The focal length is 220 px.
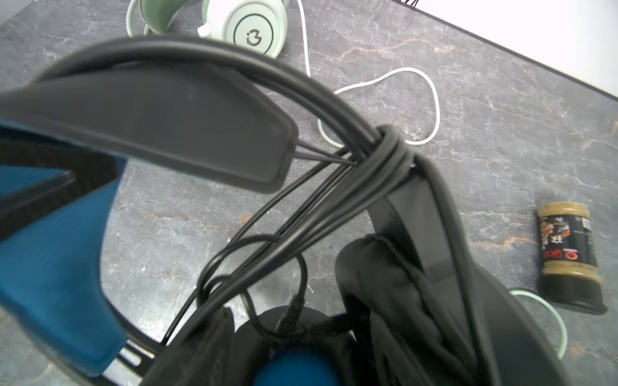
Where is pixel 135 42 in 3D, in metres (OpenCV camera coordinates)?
(-0.049, -0.041, 0.063)

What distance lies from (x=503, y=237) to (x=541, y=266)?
0.05m

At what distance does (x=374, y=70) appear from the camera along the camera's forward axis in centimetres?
33.0

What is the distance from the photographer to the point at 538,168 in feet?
0.96

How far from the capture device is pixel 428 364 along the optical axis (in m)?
0.06

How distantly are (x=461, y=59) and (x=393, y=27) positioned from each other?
0.390 ft

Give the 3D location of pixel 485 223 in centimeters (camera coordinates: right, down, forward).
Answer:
(22.6, 3.7, 26.6)

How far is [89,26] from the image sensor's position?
331 mm

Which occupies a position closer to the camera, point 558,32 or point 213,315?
point 213,315

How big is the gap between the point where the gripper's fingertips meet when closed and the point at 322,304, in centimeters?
15.2

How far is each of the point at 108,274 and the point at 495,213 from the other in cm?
45.4

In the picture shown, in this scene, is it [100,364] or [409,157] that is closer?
[409,157]

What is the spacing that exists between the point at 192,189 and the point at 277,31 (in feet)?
0.71

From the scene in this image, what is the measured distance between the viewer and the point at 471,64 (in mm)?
342

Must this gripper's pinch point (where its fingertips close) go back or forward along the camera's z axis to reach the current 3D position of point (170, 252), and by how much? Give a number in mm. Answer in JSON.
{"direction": "forward", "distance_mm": 145}

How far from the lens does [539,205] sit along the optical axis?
27.6 cm

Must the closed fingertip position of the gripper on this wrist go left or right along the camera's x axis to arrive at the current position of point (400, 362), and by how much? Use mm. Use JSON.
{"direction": "right", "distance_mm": 32}

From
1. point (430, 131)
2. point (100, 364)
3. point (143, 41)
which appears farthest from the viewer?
point (430, 131)

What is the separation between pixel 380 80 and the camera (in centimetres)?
32.5

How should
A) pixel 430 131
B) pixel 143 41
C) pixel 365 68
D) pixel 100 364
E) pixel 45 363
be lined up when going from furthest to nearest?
pixel 365 68 → pixel 430 131 → pixel 45 363 → pixel 100 364 → pixel 143 41

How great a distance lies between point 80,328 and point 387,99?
36.5 cm

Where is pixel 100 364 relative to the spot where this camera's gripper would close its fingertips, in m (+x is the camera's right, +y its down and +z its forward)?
(-0.102, 0.032, 0.015)

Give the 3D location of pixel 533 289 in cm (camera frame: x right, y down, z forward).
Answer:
(26.3, 10.4, 24.5)

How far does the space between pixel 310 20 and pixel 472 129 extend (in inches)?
11.62

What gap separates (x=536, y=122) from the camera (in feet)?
1.03

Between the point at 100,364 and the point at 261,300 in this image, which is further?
the point at 261,300

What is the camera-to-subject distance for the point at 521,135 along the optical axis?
307 millimetres
